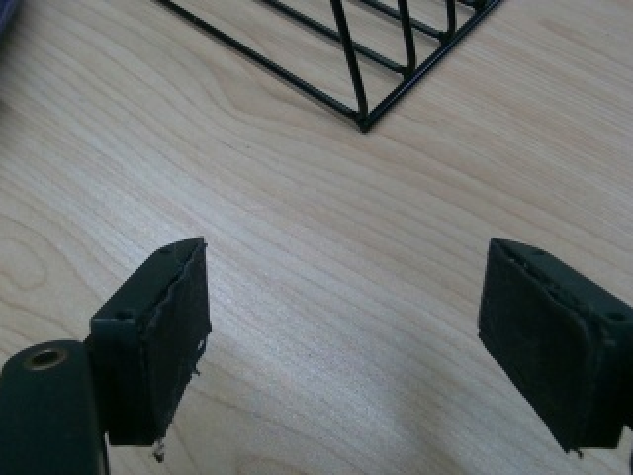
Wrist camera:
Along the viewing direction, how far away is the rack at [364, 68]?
It's roughly 0.182 meters from the lens.
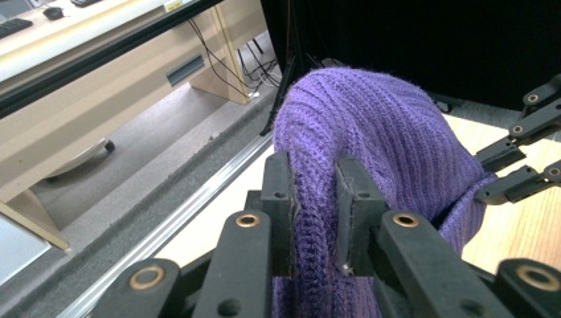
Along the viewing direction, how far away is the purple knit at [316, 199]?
It's roughly 0.091 meters from the lens.
